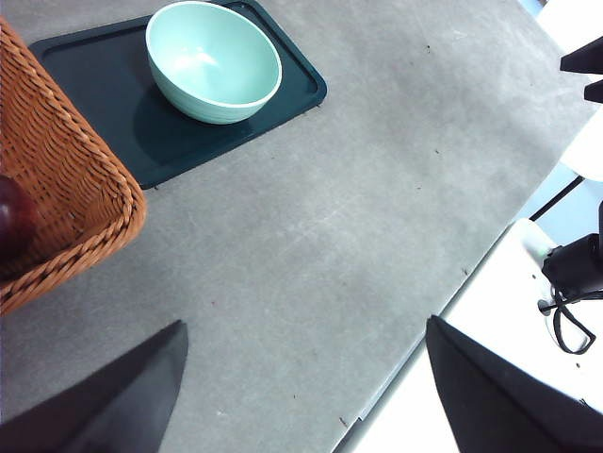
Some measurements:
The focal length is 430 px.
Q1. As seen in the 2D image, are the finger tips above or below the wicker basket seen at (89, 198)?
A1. Below

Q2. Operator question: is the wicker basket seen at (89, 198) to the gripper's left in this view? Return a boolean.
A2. True

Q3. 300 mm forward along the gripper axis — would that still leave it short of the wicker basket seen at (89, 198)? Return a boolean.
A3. False

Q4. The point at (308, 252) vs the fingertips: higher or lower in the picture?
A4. Higher

